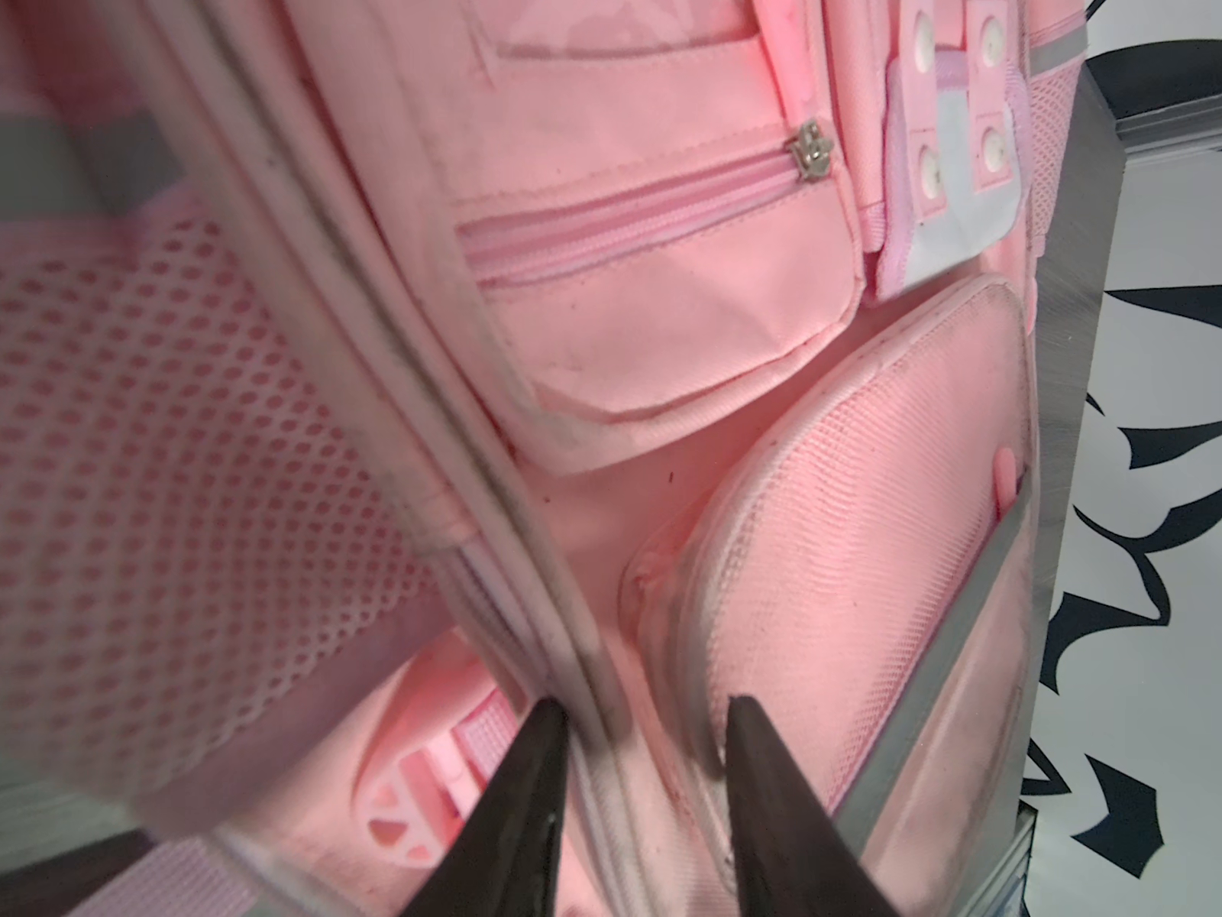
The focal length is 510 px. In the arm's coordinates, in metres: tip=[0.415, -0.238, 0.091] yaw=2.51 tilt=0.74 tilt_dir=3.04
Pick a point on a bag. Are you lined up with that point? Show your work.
Bag: at (589, 700)
Spot straight below the gripper: (636, 738)
Gap right in the picture ≈ -0.010 m
Gap up in the picture ≈ 0.010 m
Picture right, in the arm's axes = (cos(yaw), sin(yaw)) = (cos(2.51), sin(2.51)) = (-0.807, 0.590)
Picture up, in the arm's axes = (-sin(yaw), cos(yaw)) = (-0.590, -0.807)
Move = gap right × picture right + gap up × picture up = -0.010 × (-0.807, 0.590) + 0.010 × (-0.590, -0.807) = (0.002, -0.014) m
Goal = tip + move = (0.415, -0.238) + (0.002, -0.014) = (0.417, -0.252) m
Distance to move = √(0.002² + (-0.014)²) = 0.014 m
Lined up (within 0.02 m)? 0.014 < 0.02, so yes
